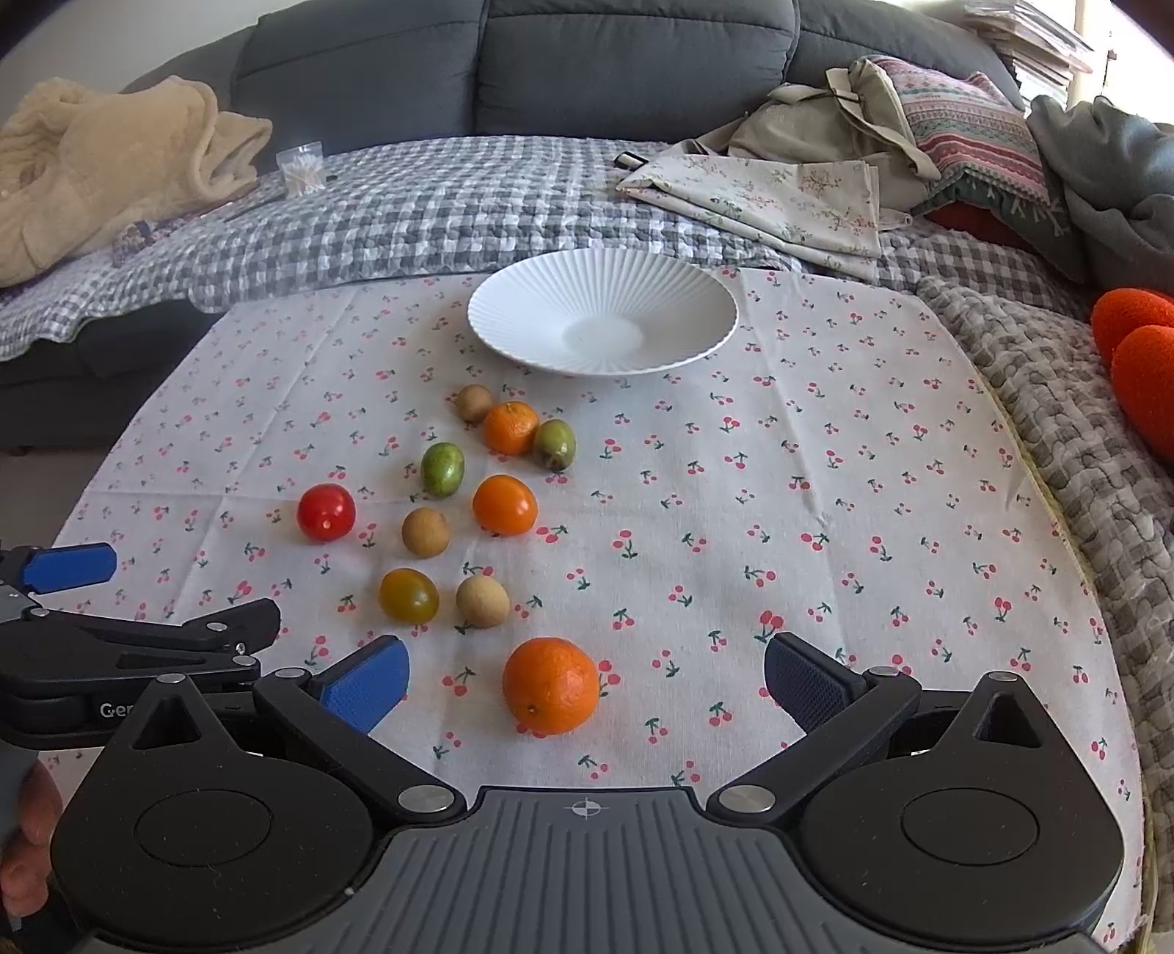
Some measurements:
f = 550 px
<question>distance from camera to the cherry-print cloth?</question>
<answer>340 millimetres</answer>
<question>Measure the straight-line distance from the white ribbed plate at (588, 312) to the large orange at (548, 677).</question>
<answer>347 millimetres</answer>
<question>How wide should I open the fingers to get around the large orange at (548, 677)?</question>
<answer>42 millimetres</answer>
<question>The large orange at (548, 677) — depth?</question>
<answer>221 millimetres</answer>
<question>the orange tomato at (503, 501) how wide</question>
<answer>38 millimetres</answer>
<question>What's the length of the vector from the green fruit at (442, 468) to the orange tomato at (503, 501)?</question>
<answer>50 millimetres</answer>
